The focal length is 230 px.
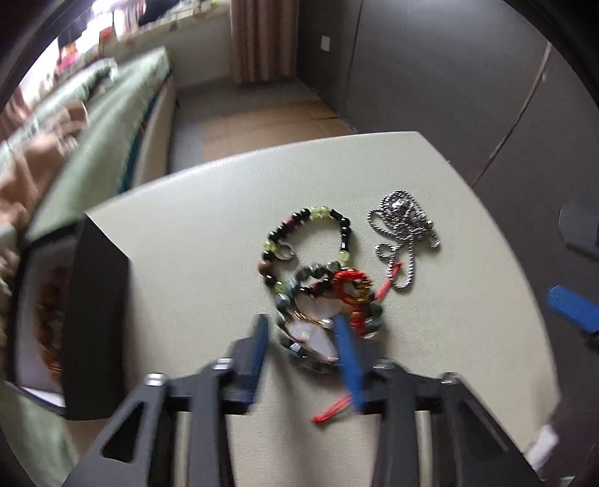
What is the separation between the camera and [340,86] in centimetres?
86.8

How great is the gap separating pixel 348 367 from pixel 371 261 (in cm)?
8.5

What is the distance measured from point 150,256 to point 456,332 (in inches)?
8.89

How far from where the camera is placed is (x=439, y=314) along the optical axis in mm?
134

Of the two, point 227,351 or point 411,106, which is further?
point 411,106

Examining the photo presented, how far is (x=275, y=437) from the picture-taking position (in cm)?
9.9

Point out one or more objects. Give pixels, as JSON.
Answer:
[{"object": "silver ball-chain necklace", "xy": [403, 232]}]

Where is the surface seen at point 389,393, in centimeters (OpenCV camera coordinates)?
(2.8, 4.3, 6.1)

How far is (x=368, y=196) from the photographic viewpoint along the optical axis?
17.4cm

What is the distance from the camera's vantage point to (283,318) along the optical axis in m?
0.12

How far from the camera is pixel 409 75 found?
0.49 meters

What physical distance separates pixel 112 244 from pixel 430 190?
261 mm

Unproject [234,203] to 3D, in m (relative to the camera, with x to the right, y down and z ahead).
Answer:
(-0.051, -0.043, 0.166)

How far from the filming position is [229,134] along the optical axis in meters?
0.91

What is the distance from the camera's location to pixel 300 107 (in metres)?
1.03

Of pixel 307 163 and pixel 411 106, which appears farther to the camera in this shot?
pixel 411 106

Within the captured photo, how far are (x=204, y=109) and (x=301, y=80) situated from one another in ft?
2.24

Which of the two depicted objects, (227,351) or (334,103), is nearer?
(227,351)
